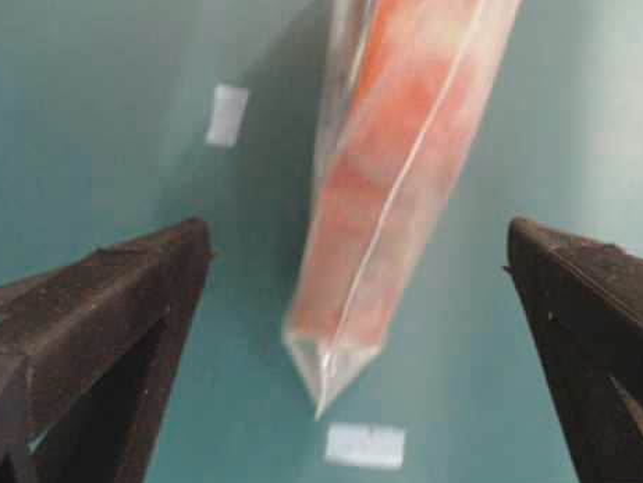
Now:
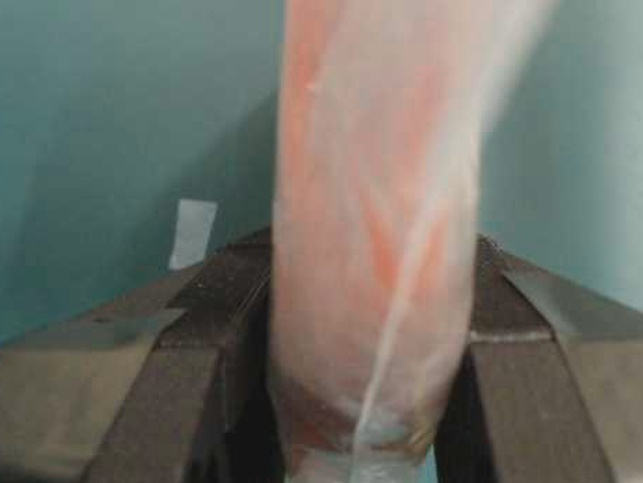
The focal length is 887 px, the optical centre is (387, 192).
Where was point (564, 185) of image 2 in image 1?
[550, 101]
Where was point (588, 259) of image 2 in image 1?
[567, 163]
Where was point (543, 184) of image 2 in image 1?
[532, 98]
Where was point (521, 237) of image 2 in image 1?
[511, 141]
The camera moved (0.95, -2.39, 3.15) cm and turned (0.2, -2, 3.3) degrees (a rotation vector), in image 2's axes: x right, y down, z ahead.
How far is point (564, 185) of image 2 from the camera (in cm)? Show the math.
Match in image 1: (550, 101)
Lens distortion: small
Without the rotation = (550, 101) rotated by (-0.2, 2, -3.3) degrees = (577, 93)
Parallax in y = 93 − 185 = -92 px
Pixels from centre = 93 − 192 = -99 px
Depth = (focal length × move down − pixels from centre × move ahead) / parallax = (887 × (-2.39) − (-99) × 3.15) / (-92) = (-2119.93 − (-311.85)) / (-92) = -1808.08 / (-92) = 19.7 cm
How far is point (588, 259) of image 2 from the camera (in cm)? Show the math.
Match in image 1: (567, 163)
Lens distortion: small
Without the rotation = (567, 163) rotated by (-0.2, 2, -3.3) degrees = (598, 155)
Parallax in y = 155 − 259 = -104 px
Pixels from centre = 155 − 192 = -37 px
Depth = (focal length × move down − pixels from centre × move ahead) / parallax = (887 × (-2.39) − (-37) × 3.15) / (-104) = (-2119.93 − (-116.55)) / (-104) = -2003.38 / (-104) = 19.3 cm
